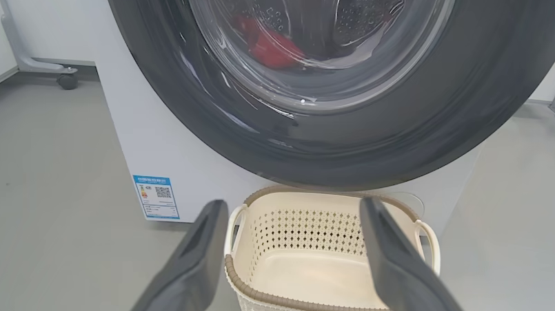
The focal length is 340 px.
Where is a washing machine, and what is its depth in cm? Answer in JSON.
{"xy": [325, 40], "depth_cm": 47.5}
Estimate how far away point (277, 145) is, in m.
0.42
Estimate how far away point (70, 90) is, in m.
1.05
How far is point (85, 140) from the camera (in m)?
0.83
